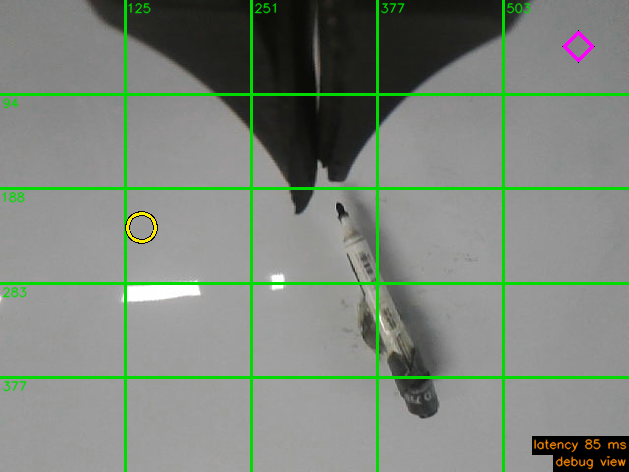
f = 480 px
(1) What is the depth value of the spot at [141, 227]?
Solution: The spot at [141, 227] is at a depth of 316 mm.
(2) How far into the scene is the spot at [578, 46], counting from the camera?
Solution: The image puts the spot at [578, 46] at a depth of 313 mm.
